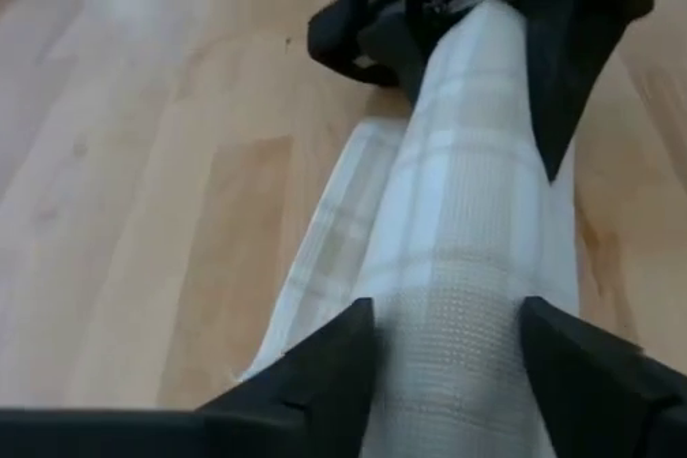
Your fingertips get to the towel at 468,246 if you move the hand 5mm right, 17mm up and 12mm forward.
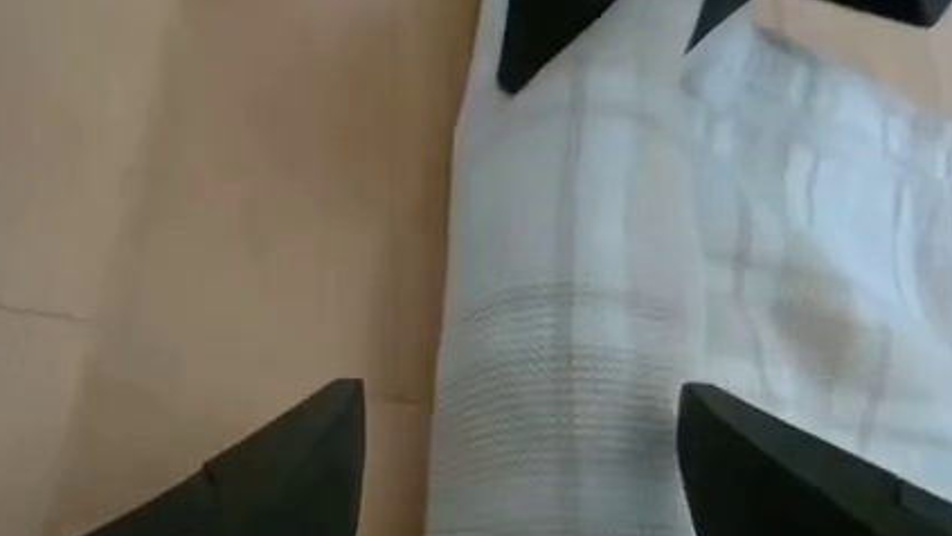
Your fingertips get to the roll at 521,415 if you move the hand 0mm left, 10mm down and 14mm forward.
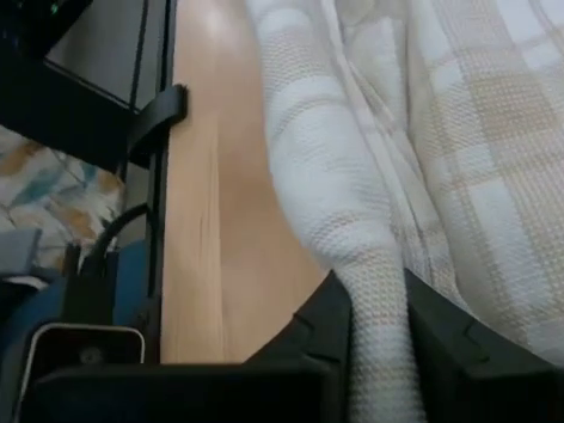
Your fingertips get to the roll at 361,257 if you move the hand 5mm left, 15mm up and 15mm back.
